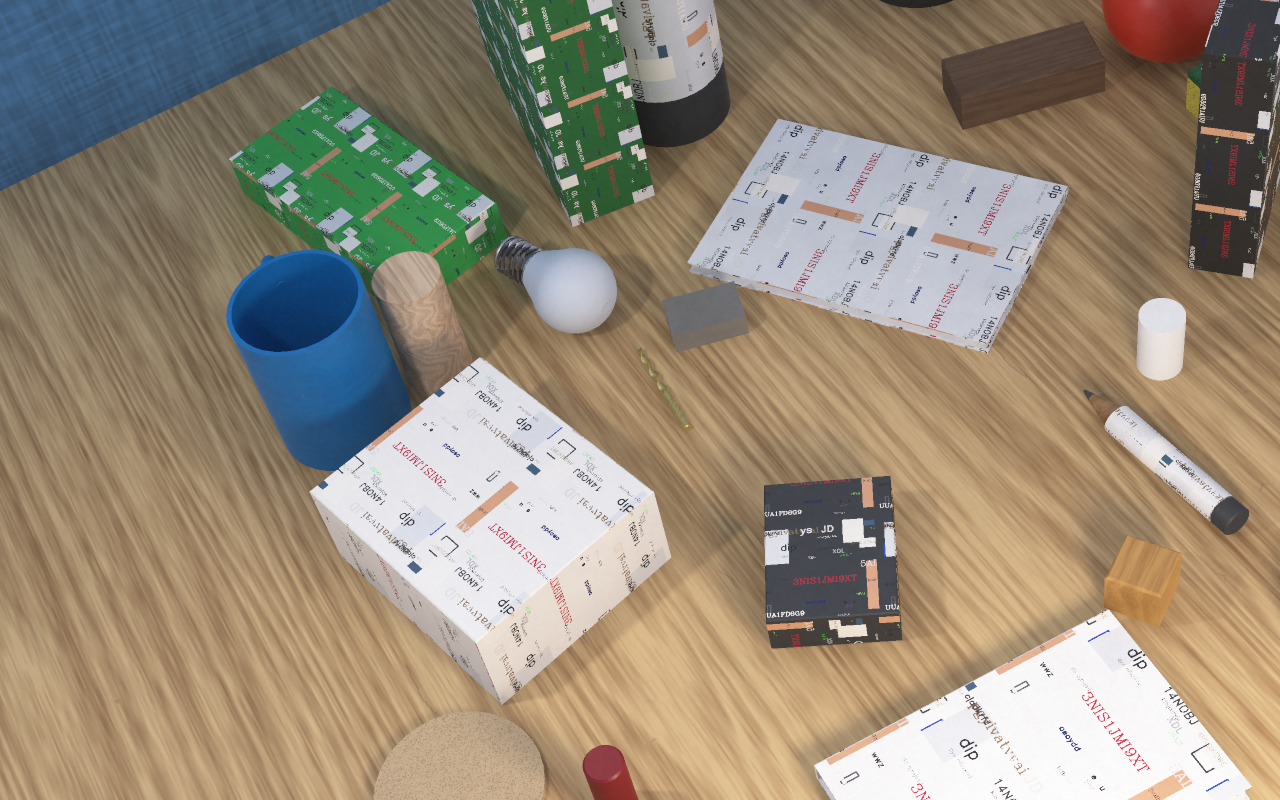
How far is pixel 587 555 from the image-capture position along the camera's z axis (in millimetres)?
1054

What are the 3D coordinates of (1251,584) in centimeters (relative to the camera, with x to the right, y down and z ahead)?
(31.8, 9.6, 104.4)

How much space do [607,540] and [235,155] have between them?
440mm

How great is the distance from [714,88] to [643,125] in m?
0.05

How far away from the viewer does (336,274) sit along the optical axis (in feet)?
3.83

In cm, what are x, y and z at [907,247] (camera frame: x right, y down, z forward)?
(16.2, -9.3, 121.9)

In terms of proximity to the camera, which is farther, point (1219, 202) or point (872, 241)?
point (872, 241)

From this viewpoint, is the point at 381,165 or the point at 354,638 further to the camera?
the point at 381,165

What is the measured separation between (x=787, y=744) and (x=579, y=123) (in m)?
0.41

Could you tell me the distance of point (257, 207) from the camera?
134.9 centimetres

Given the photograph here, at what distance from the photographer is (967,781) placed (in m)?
0.98

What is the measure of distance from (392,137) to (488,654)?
42.3cm

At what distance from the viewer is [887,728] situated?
1.01 meters

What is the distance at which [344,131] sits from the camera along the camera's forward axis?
4.363ft

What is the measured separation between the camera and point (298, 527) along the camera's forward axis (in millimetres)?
1171

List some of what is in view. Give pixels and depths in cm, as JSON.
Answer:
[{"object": "box", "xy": [493, 526], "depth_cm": 106.8}, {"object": "mug", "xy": [328, 375], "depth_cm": 113.0}]

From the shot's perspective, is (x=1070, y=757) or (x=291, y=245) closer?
(x=1070, y=757)

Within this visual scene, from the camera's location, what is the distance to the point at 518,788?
3.394 feet
